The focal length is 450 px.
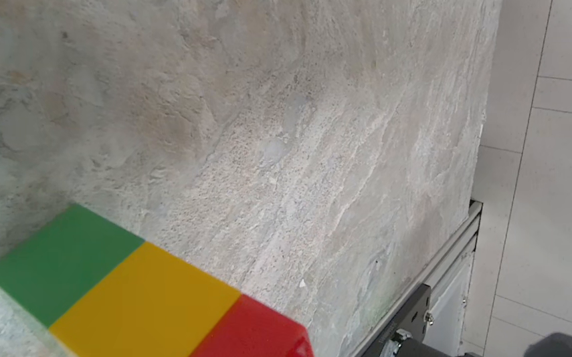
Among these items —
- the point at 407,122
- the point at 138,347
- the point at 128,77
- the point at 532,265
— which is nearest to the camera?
the point at 138,347

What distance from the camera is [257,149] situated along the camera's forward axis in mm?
212

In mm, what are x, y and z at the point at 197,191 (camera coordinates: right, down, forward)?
(-36, 5, 189)

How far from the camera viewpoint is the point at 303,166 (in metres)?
0.245

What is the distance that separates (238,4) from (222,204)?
8.0 centimetres

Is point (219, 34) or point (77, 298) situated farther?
point (219, 34)

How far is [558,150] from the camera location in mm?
575

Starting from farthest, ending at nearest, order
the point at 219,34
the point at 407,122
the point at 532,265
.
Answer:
the point at 532,265 → the point at 407,122 → the point at 219,34

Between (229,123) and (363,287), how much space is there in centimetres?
20.5

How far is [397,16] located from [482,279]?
0.533 meters

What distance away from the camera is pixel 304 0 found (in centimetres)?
21.4

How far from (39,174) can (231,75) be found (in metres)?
0.081

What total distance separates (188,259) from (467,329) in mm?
674

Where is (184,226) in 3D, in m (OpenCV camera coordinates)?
(-0.041, 0.019, 0.188)

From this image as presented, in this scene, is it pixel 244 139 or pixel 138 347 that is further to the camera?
pixel 244 139

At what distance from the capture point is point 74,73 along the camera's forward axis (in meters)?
0.138

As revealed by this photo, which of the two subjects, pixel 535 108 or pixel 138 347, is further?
pixel 535 108

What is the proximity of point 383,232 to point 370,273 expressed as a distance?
0.032 meters

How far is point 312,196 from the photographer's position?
0.260m

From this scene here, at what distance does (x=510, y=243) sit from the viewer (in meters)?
0.651

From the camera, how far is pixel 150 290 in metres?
0.115

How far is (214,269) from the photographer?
0.684ft

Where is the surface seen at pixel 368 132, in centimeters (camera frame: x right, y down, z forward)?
(5.6, -2.9, 29.9)
